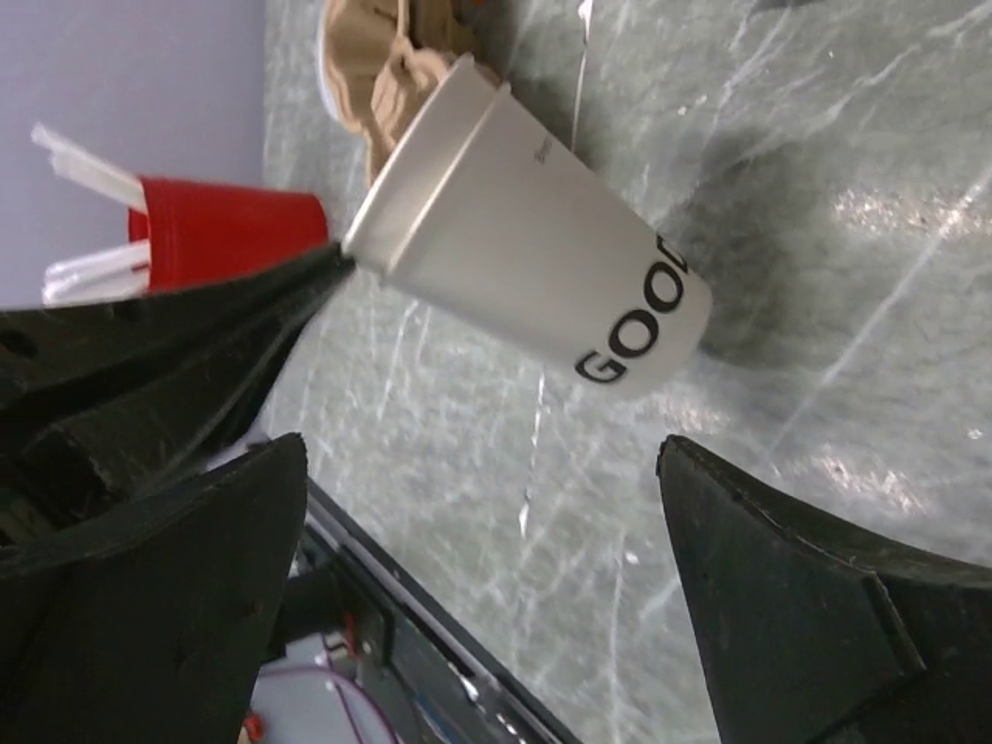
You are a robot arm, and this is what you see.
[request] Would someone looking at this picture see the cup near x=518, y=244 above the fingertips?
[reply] yes
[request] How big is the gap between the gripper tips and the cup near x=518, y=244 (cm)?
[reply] 8.0 cm
